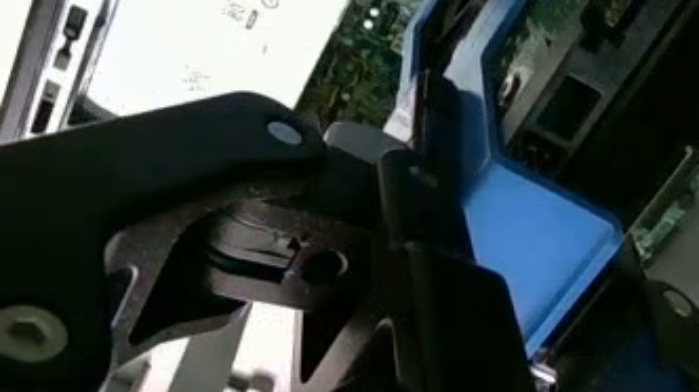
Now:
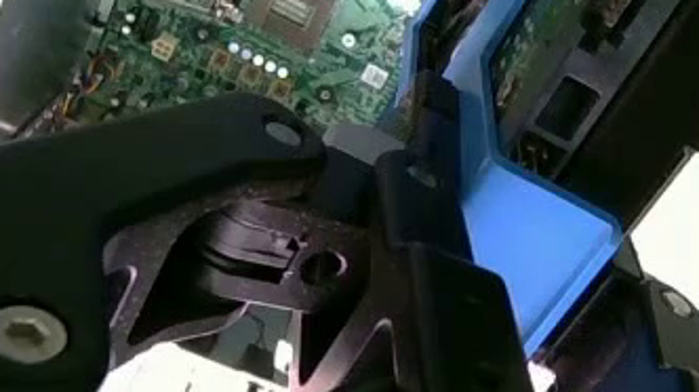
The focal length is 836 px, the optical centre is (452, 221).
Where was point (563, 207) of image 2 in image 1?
moved
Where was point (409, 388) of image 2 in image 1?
on the gripper
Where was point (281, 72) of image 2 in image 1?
hidden
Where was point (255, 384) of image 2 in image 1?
hidden
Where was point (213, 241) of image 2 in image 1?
on the gripper
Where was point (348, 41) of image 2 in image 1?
hidden
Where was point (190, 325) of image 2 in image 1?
on the gripper
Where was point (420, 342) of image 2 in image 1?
on the gripper
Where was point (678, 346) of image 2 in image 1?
on the gripper
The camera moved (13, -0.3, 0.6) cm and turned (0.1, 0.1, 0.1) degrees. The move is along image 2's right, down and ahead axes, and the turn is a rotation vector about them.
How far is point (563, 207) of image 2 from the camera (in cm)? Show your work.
In image 1: it moved, so can't triangulate
Estimated depth ≈ 12.5 cm
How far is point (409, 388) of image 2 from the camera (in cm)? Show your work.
In image 1: it moves with the camera, so can't triangulate
Estimated depth ≈ 8.2 cm
